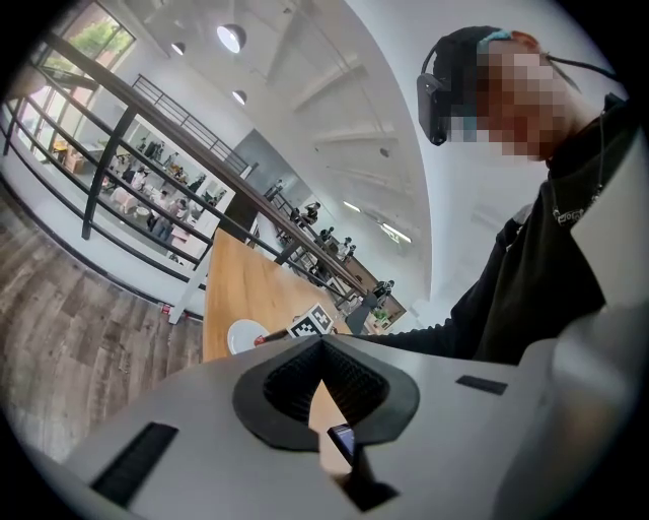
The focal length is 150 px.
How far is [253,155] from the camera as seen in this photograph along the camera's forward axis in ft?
12.362

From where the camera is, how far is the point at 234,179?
0.572m

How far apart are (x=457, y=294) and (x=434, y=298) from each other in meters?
0.572

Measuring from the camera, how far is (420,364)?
0.068 metres

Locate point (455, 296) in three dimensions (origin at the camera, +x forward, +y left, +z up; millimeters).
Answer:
(2879, -3107, -784)

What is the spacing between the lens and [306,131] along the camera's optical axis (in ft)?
12.091

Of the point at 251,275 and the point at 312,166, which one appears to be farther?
the point at 312,166

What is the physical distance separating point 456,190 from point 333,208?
4352 millimetres

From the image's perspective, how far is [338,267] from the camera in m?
1.123

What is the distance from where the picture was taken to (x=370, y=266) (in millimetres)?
4358

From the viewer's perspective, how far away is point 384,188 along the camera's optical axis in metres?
3.180

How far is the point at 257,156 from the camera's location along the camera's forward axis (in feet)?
12.614

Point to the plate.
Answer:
(243, 333)

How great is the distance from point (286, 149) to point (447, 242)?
462.3 cm

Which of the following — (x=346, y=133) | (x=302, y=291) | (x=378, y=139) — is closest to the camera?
(x=302, y=291)

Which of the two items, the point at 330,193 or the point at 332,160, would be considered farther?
the point at 330,193

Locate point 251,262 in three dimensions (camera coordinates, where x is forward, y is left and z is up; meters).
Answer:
(0.571, 0.276, -0.001)

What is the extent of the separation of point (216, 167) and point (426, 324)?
4.216m
